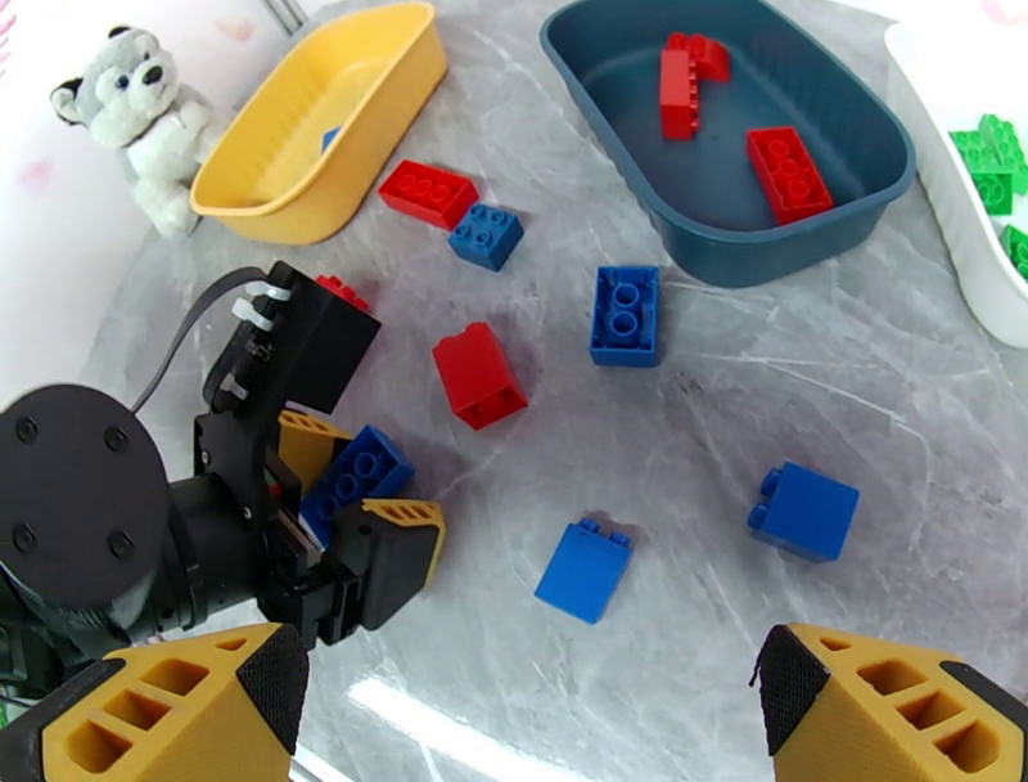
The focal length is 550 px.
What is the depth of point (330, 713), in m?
0.25
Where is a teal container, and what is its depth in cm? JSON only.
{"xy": [772, 77], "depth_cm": 30.4}
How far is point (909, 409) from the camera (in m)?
0.23
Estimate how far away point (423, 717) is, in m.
0.24
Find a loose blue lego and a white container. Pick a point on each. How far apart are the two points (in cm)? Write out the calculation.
Loose blue lego: at (585, 570), depth ≈ 23.4 cm
White container: at (951, 219), depth ≈ 22.3 cm
Difference in the image plane ≈ 28.4 cm
Depth difference = 23.4 − 22.3 = 1.1 cm
Total distance = √(difference in the image plane² + depth difference²) = √(28.4² + 1.1²) = 28.4 cm
